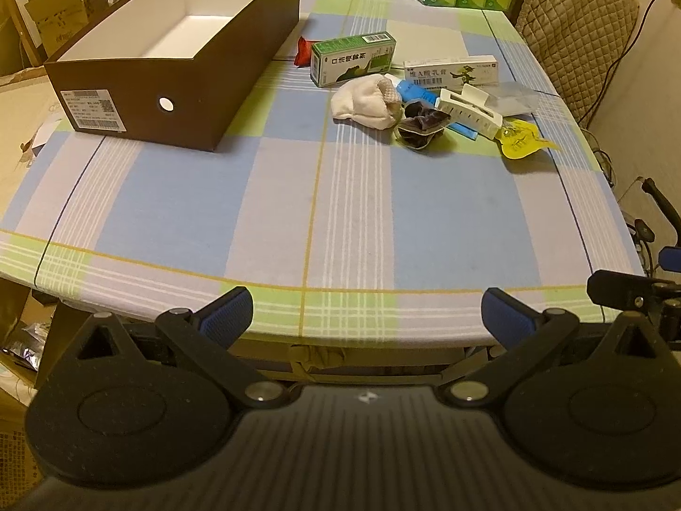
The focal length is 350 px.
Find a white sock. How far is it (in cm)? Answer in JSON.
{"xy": [364, 102], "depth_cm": 36.9}
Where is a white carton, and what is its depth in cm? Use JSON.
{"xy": [451, 71], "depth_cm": 43.3}
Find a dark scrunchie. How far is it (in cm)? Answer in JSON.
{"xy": [420, 125], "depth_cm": 36.9}
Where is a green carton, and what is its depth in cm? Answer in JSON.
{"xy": [350, 57], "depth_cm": 43.3}
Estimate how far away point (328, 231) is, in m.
0.318
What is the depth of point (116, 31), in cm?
37.8
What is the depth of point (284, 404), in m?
0.057
